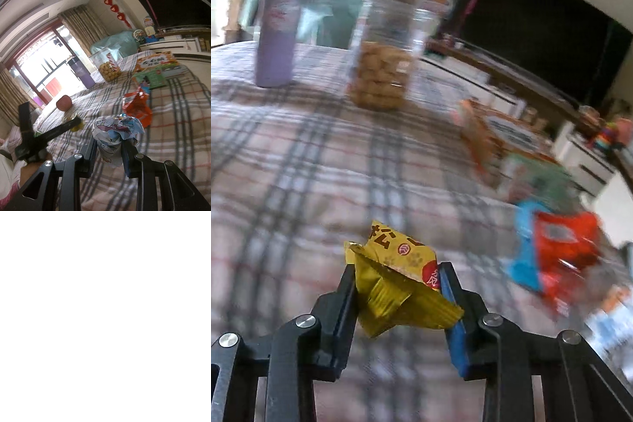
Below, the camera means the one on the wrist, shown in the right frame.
Q1. Next, the distance between the purple bottle @ (277, 33) and the crumpled gold snack wrapper @ (396, 279).
A1. 331 millimetres.

Q2. depth of the purple bottle @ (277, 33)
A2. 239 millimetres.

Q3. Estimate how far from the lens the plaid tablecloth @ (223, 188) is.
A3. 151 millimetres.

Q4. Quick one: the crumpled gold snack wrapper @ (396, 279) nearer the lens than the blue packet @ (522, 248)? Write 1 for yes and 0 for no.
A4. 1

